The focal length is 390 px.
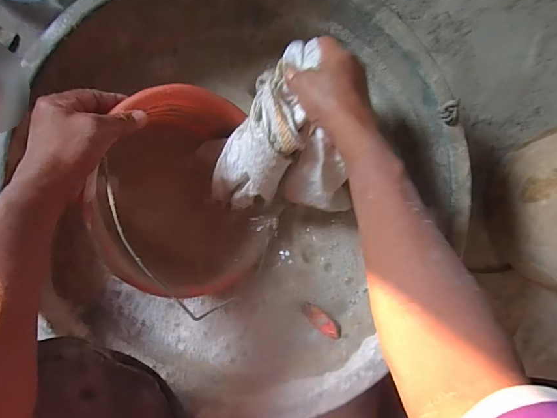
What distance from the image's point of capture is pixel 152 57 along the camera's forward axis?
518 millimetres

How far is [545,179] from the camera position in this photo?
511mm

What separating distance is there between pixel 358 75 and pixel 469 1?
418 millimetres

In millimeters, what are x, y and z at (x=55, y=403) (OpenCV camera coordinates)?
(-162, 141, 289)

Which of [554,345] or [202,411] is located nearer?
[202,411]

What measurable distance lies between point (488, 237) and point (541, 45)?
0.33 metres

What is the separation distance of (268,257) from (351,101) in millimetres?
262

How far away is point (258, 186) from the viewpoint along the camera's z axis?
0.46 meters

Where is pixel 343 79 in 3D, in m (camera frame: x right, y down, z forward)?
(0.060, -0.119, 0.360)

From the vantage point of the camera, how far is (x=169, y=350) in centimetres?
51.5

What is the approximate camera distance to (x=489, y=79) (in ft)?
2.13

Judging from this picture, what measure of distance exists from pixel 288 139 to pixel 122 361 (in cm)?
26.0

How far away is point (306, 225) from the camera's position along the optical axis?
0.54 m

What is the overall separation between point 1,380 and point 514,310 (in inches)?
27.67

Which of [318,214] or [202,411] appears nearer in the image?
[202,411]

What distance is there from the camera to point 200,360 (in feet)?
1.70

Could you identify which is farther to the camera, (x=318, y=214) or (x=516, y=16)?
(x=516, y=16)

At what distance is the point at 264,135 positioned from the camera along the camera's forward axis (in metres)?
0.42

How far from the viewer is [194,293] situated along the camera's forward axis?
47.9 cm

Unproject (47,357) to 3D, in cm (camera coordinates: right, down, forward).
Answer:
(-17.5, 11.2, 30.2)

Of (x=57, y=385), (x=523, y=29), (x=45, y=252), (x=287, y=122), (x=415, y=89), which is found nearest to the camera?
(x=57, y=385)

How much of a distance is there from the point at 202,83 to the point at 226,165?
14.7 centimetres

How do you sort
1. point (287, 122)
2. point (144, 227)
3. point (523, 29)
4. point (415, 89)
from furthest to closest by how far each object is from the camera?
1. point (523, 29)
2. point (144, 227)
3. point (415, 89)
4. point (287, 122)
